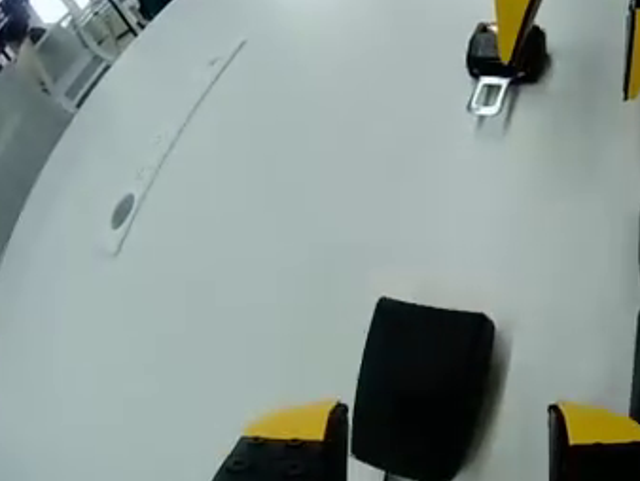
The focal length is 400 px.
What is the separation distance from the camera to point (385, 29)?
32.5 centimetres

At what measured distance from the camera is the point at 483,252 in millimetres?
187

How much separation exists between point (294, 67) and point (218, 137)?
0.096m

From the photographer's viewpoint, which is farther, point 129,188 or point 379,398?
point 129,188

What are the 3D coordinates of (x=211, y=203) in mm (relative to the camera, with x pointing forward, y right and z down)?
(313, -88, -27)

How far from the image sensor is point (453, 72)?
0.257 meters

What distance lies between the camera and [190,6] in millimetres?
726

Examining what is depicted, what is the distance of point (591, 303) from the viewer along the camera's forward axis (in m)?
0.148

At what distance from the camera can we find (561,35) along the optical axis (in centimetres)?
22.8

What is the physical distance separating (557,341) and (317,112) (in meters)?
0.237

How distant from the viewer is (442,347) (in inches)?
5.83

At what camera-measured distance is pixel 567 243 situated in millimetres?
166

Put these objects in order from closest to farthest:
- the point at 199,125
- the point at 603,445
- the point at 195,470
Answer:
the point at 603,445, the point at 195,470, the point at 199,125

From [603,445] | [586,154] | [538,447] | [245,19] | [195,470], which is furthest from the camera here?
[245,19]

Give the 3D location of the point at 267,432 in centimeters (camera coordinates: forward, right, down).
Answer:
(9.1, -1.6, 4.6)

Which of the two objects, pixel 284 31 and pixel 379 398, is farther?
pixel 284 31

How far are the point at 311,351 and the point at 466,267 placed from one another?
0.093 m

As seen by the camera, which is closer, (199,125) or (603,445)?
(603,445)

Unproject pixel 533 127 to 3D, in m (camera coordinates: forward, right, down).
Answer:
(0.204, 0.122, -0.067)

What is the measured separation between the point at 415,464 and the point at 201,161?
0.300m

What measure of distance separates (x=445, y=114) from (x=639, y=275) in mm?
156

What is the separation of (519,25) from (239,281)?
219 millimetres

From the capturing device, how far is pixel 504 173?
200mm
